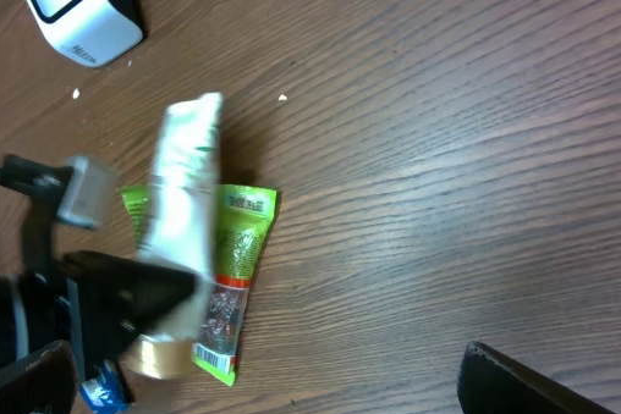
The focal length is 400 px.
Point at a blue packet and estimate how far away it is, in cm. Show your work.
Position in the image: (102, 391)
Endpoints: (87, 403), (120, 381)
Size in the image = √((120 - 87)² + (403 - 381)²) = 40 px
Real size ≈ 4.4 cm
Depth = focal length × real size / size in the image = 400 × 4.4 / 40 = 44.0 cm
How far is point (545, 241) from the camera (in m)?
0.26
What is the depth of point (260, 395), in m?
0.37
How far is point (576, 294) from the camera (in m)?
0.26
